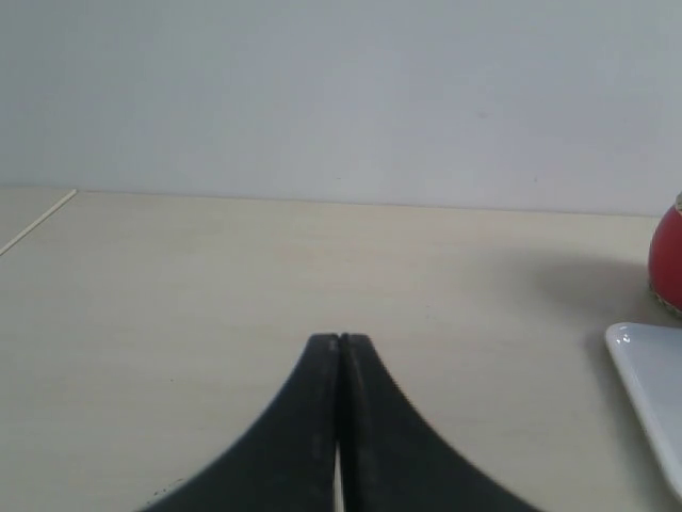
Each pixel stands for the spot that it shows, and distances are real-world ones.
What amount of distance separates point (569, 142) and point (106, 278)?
543 mm

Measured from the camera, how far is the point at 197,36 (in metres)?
0.59

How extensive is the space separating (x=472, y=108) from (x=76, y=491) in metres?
0.53

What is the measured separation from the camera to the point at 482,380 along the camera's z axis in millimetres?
407

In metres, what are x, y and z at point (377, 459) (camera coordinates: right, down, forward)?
(0.005, 0.030, 0.070)

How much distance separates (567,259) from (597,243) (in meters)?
0.06

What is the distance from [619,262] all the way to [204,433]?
464 millimetres

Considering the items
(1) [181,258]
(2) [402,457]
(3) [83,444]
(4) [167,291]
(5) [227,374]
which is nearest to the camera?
(2) [402,457]

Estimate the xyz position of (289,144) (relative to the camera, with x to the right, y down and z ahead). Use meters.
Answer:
(-0.062, -0.110, 0.656)

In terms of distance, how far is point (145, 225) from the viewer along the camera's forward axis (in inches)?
24.37

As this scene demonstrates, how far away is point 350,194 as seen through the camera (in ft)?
2.25

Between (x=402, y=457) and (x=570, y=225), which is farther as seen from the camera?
(x=570, y=225)

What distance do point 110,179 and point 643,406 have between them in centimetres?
63.4

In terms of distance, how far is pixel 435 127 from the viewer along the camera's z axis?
63.6 cm

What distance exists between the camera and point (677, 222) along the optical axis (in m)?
0.47

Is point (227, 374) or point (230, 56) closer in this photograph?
point (227, 374)

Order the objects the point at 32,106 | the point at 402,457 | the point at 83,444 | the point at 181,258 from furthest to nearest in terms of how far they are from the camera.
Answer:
the point at 32,106
the point at 181,258
the point at 83,444
the point at 402,457

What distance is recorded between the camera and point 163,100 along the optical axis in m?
0.64

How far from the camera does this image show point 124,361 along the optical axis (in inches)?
16.25

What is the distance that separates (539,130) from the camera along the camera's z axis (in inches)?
24.94

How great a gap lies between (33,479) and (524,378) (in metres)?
0.34

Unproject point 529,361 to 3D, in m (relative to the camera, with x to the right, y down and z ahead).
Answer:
(0.154, 0.104, 0.428)
